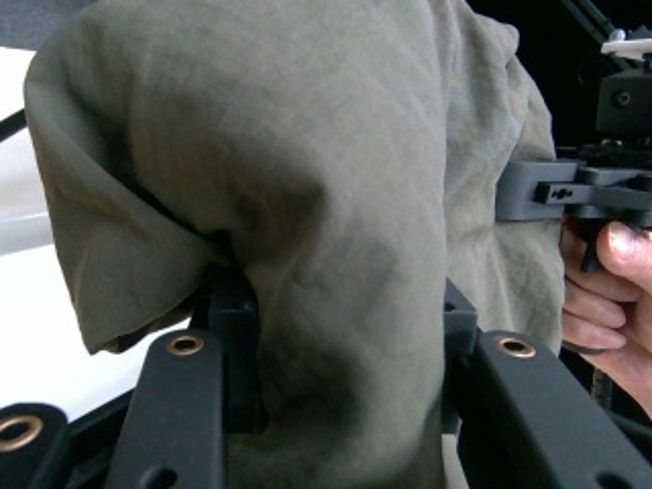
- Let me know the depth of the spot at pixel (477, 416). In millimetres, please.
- 71mm.
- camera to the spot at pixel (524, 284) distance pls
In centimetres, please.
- 17.9cm.
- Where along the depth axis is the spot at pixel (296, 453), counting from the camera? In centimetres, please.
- 7.2cm.
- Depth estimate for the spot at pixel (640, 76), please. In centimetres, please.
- 23.4cm.
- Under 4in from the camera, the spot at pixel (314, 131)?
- Yep.
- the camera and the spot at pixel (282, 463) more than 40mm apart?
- Yep.
